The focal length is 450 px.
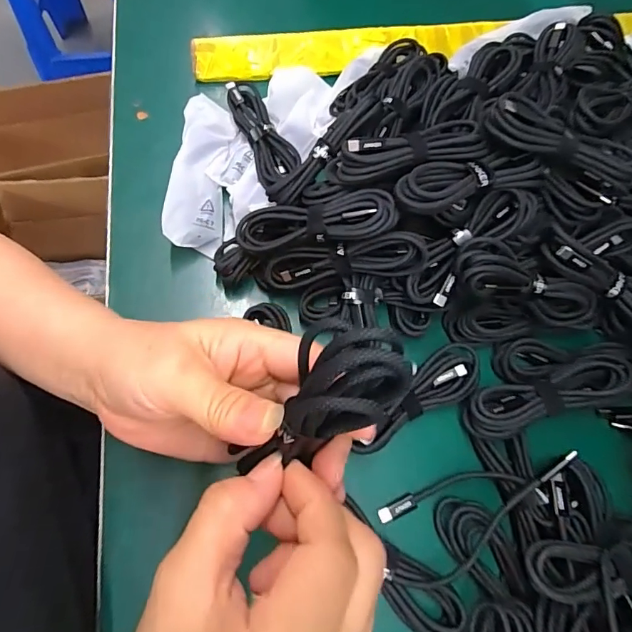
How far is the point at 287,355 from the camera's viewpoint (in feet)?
0.667

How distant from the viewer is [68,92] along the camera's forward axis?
82.7 cm

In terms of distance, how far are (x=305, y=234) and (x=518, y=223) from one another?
0.486ft

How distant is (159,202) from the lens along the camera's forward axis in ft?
1.250

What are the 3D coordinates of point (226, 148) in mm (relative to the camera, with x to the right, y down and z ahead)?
(-79, -147, 367)

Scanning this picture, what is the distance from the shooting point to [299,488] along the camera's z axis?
0.573 feet

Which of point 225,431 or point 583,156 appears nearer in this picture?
point 225,431

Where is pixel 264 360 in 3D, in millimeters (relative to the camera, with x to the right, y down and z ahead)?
(-24, 19, 205)

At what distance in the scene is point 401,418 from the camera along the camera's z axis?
1.075ft

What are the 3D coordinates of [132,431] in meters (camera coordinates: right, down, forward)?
(-0.090, 0.054, 0.218)

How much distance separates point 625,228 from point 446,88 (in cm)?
16.8

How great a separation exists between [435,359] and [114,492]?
0.794ft

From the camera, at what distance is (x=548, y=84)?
1.221 feet

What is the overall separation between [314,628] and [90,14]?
180.3 centimetres

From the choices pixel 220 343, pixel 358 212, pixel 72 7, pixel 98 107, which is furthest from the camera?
pixel 72 7

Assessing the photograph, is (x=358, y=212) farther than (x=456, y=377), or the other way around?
(x=456, y=377)

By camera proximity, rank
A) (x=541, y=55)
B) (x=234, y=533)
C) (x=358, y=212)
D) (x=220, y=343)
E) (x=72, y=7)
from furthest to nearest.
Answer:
(x=72, y=7) → (x=541, y=55) → (x=358, y=212) → (x=220, y=343) → (x=234, y=533)

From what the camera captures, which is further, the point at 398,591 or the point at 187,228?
the point at 187,228

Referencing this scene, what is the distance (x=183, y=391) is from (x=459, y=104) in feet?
1.003

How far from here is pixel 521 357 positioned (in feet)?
1.191

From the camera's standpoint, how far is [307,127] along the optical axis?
14.73 inches

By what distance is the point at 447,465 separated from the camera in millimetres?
342
